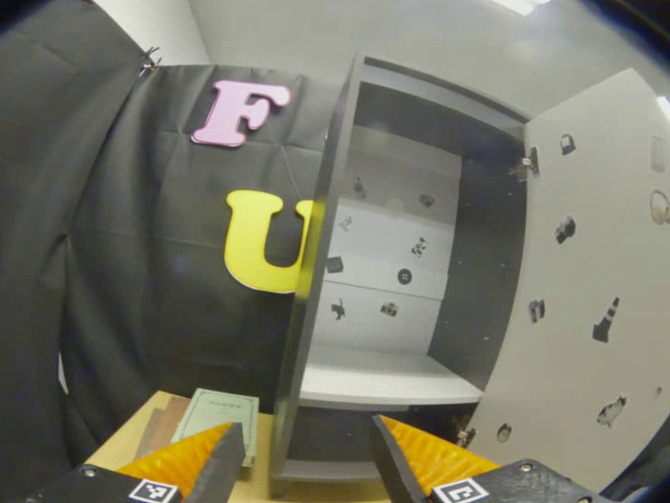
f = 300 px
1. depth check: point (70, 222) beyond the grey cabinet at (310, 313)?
Yes.
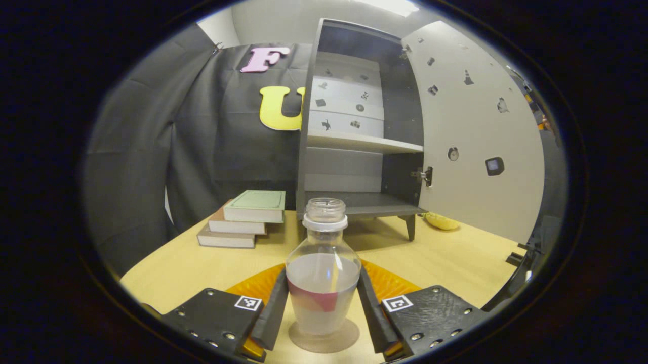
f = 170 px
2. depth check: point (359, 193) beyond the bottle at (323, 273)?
Yes.
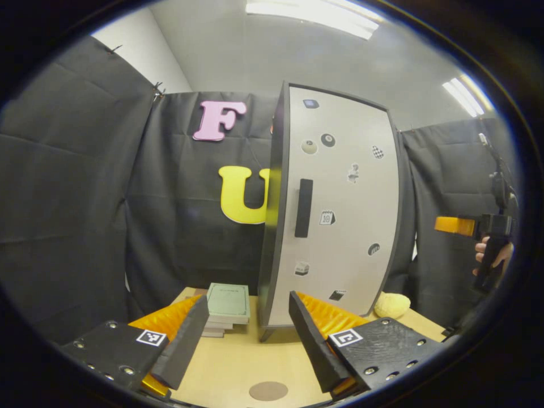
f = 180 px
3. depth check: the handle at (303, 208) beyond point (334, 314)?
Yes.
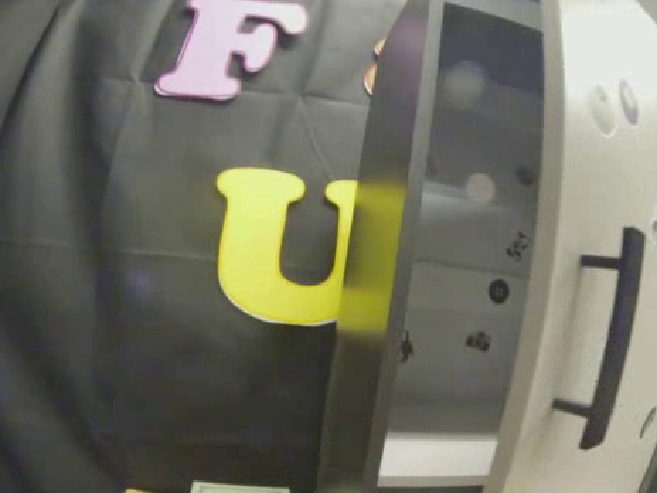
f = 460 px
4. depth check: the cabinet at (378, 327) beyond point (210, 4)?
No.
